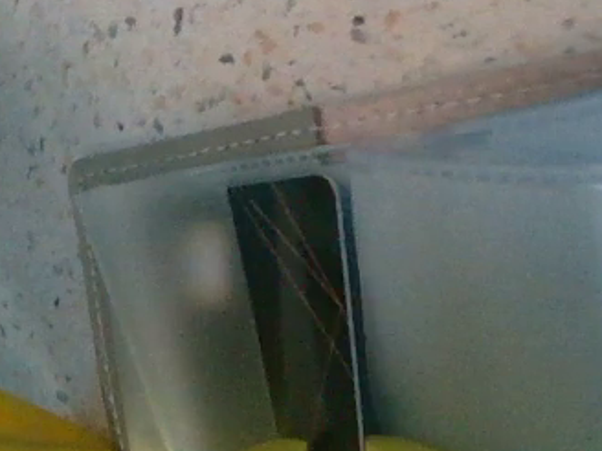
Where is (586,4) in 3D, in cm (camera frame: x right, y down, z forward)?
(3.1, -2.4, 7.6)

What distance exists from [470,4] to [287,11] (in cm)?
2.9

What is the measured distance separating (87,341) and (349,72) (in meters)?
0.080

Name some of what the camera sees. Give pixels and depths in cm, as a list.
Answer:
- black credit card (303, 292): 10.0 cm

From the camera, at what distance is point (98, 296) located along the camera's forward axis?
5.42 inches

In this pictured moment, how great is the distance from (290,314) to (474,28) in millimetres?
46

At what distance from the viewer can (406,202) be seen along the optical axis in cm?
9.0

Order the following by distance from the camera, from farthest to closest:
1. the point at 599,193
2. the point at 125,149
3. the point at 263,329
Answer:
the point at 125,149
the point at 263,329
the point at 599,193

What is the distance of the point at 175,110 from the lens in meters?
0.118

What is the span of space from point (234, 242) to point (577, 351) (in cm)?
5.2

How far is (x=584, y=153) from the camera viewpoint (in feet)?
0.248

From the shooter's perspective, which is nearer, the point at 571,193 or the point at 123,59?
the point at 571,193

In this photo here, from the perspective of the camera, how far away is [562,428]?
0.080 m

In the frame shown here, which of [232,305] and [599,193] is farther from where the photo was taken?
[232,305]

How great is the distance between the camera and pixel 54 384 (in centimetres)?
15.2

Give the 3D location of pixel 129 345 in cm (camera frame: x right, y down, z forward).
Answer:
(-3.1, 2.2, 13.1)

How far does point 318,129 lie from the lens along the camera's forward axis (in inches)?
3.94

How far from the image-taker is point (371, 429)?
0.313 feet
